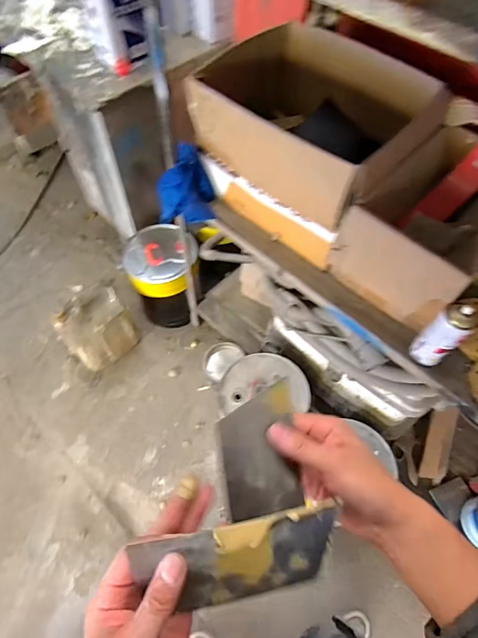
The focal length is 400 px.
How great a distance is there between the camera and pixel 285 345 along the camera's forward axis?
4.228ft

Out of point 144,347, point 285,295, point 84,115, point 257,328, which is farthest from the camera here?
point 144,347

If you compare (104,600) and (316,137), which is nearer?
(104,600)

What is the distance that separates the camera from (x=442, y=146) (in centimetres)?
91.9

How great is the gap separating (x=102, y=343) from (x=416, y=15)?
4.255 feet

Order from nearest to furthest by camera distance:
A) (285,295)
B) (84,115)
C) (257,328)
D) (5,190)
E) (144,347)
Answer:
(285,295) → (84,115) → (257,328) → (144,347) → (5,190)

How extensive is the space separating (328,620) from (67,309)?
4.063 ft

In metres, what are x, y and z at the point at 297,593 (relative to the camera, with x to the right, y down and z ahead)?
(0.175, 0.820, 1.205)

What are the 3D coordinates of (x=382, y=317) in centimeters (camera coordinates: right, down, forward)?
(33.2, -0.2, 93.4)

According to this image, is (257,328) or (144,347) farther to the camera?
(144,347)

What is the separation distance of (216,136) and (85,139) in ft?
2.11

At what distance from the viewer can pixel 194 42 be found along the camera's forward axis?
121.7 centimetres

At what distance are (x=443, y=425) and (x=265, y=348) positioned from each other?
597 millimetres

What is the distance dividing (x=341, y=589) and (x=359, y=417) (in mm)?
506

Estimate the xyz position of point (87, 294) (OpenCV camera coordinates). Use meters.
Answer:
(-0.515, -0.082, 1.364)

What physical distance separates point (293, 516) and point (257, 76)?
1.05 meters

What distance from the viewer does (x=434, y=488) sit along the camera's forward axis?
1223 mm

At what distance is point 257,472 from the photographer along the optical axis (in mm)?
341

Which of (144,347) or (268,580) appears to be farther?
(144,347)

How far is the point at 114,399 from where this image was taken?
1.55m

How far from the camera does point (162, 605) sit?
0.830 feet

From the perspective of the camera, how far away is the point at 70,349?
5.297ft

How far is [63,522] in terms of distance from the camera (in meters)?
1.35
